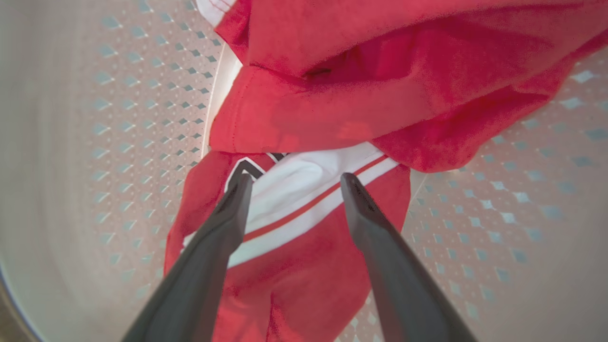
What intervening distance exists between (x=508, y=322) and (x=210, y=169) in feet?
0.596

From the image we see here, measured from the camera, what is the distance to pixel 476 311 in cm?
11.0

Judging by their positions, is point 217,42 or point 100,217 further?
point 217,42

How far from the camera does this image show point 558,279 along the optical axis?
0.084 metres

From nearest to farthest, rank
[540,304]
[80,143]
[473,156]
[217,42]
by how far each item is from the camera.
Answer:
1. [540,304]
2. [80,143]
3. [473,156]
4. [217,42]

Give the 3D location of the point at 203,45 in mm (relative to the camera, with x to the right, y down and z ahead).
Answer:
(-71, -85, 164)

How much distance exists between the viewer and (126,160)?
142mm

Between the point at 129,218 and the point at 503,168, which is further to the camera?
the point at 129,218

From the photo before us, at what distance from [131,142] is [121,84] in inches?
1.43

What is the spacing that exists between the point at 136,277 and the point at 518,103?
0.234 metres

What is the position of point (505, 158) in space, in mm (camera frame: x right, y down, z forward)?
(108, -3, 120)

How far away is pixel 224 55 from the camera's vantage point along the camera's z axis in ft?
0.600

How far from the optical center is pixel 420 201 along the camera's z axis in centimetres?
17.3

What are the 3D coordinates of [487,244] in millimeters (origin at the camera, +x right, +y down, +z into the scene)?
(96, 42, 117)

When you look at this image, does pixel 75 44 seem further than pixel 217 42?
No

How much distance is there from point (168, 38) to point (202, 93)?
0.162 feet

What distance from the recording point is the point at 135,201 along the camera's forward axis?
6.04 inches

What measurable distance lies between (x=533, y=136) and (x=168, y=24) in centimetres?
20.7

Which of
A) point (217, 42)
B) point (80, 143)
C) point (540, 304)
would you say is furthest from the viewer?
point (217, 42)

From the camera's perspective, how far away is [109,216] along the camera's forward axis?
137 millimetres

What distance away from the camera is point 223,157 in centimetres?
16.4

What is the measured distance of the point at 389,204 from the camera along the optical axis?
16.6 centimetres

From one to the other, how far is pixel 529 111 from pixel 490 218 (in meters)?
0.057
